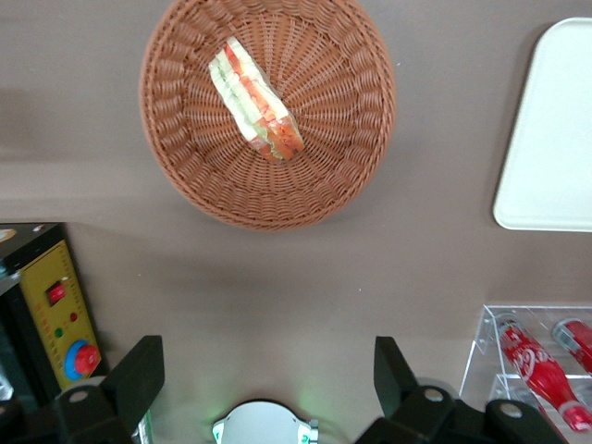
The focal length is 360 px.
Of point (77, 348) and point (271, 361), point (77, 348) is higher.
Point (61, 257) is 3 cm above the table.
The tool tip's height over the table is 35 cm.
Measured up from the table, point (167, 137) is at 4 cm.
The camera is 48 cm above the table.
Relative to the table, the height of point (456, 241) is 0 cm.
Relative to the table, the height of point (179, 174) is 5 cm.
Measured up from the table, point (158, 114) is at 5 cm.
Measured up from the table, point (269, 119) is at 12 cm.
